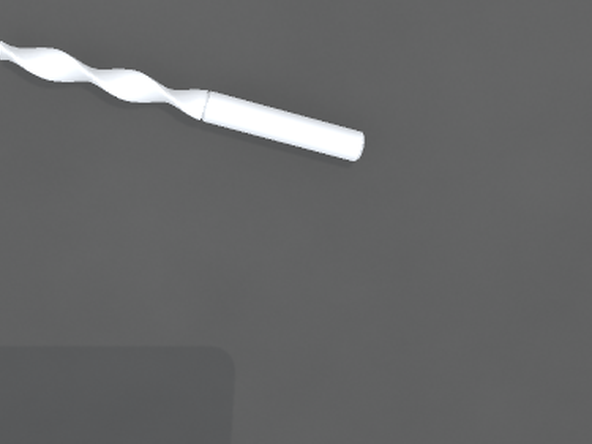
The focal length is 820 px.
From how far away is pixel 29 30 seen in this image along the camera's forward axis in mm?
171

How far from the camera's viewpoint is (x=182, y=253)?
19.3cm

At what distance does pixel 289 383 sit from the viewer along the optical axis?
0.208m

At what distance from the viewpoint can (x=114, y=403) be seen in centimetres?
20.8

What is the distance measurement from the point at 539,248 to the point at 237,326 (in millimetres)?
75

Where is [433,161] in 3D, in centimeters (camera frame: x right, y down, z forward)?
(3.1, -1.4, 18.6)

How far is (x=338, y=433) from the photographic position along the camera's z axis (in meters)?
0.215

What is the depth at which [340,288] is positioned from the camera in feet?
0.650

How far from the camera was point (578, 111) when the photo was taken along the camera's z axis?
183mm

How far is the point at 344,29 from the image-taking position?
0.570 ft

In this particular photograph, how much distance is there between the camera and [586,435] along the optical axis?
218 millimetres

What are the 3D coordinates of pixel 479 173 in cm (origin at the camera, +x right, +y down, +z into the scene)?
(4.2, -1.1, 18.8)

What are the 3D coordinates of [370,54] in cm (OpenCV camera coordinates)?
(1.6, -3.6, 17.6)
